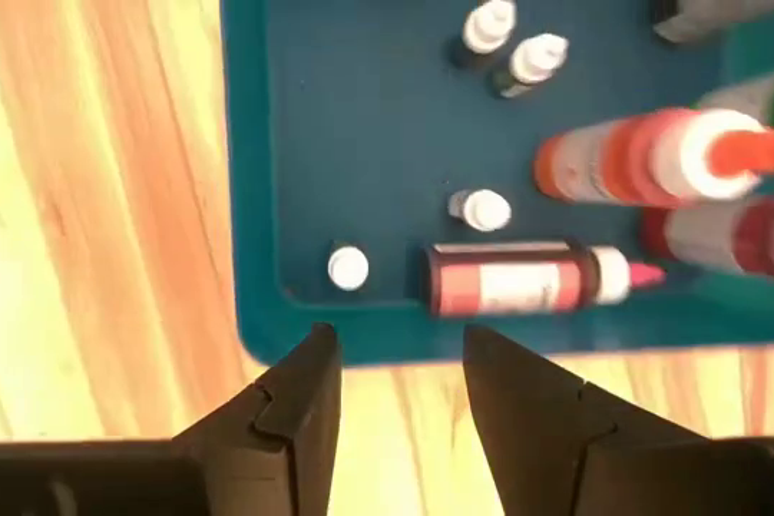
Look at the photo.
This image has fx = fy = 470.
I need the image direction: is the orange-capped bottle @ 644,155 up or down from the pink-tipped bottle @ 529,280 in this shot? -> up
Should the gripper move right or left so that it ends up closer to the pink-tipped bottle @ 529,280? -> right
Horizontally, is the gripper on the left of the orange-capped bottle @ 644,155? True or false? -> true
